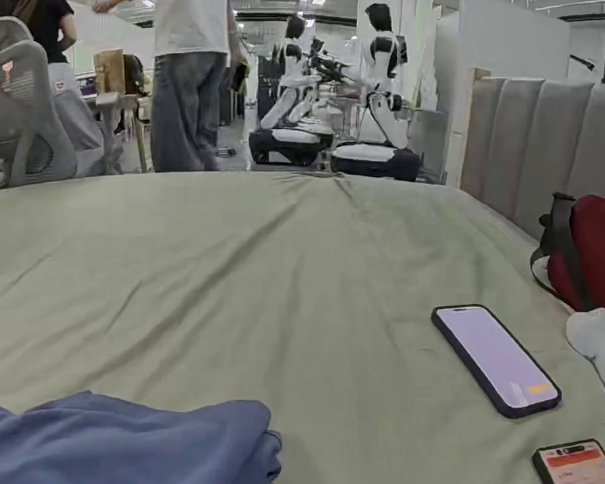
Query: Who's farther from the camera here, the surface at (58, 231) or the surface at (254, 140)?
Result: surface at (254, 140)
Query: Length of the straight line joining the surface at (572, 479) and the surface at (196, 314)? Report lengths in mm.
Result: 379
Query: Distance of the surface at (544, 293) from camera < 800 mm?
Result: Yes.
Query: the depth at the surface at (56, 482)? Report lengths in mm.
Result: 143
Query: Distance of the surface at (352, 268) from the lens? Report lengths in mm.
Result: 505
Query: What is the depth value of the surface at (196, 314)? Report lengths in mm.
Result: 374
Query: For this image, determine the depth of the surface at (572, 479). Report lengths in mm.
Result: 196
